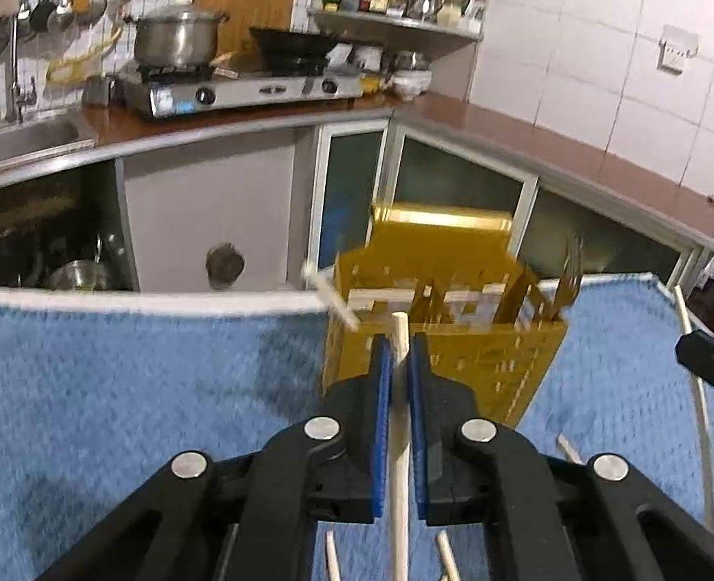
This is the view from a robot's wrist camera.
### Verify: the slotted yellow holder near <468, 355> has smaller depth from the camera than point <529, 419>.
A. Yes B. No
A. Yes

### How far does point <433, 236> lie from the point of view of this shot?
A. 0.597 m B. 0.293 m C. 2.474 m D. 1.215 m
B. 0.293 m

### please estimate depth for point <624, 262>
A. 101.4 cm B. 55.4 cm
A. 101.4 cm

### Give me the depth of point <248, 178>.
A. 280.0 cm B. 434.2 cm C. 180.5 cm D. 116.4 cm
D. 116.4 cm

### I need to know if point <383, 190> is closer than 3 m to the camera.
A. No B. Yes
B. Yes

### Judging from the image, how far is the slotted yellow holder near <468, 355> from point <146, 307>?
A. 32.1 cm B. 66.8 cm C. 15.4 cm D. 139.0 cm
A. 32.1 cm

